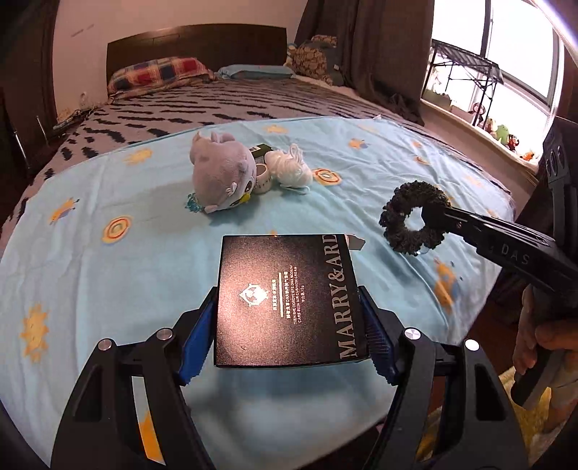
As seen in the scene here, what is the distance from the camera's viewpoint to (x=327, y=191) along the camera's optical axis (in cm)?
28.8

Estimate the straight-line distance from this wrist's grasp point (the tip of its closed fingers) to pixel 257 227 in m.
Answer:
0.11

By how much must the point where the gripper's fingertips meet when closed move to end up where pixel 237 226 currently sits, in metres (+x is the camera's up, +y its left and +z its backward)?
(0.042, 0.054, -0.098)

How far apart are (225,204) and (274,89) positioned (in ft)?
3.18

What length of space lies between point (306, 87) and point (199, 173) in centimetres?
124.7

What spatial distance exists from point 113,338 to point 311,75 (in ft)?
6.22

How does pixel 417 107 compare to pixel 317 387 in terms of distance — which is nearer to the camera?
pixel 317 387

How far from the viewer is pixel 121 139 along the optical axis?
0.42 metres

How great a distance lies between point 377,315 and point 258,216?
7.16 inches

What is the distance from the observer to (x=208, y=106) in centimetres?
60.7

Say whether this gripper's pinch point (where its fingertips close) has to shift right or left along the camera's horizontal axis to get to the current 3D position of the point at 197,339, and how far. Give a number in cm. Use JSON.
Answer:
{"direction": "left", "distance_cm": 3.6}

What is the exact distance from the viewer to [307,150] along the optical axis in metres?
0.37

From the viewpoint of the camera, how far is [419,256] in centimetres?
21.2

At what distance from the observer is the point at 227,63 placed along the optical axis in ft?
4.32

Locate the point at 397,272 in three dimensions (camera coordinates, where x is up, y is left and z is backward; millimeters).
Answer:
(-38, -105, -197)

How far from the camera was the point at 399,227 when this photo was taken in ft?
0.58

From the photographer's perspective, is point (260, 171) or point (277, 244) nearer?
point (277, 244)

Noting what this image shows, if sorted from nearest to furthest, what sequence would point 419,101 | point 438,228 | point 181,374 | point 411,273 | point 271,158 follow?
point 181,374 < point 438,228 < point 411,273 < point 271,158 < point 419,101

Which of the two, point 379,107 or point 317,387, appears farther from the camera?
point 379,107

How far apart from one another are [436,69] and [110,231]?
6.268 ft

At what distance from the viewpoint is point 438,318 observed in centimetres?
16.6

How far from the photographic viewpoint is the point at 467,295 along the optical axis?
0.19 metres

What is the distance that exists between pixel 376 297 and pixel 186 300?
0.16 metres

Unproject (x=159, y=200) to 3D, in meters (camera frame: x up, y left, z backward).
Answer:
(0.041, 0.165, -0.246)

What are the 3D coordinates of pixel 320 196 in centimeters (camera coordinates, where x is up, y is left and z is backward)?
(4.7, -4.0, -27.8)

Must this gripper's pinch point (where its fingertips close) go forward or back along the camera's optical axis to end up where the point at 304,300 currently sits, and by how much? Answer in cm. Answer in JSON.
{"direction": "back", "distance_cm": 3.1}

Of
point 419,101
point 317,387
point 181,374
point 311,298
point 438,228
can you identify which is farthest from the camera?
point 419,101
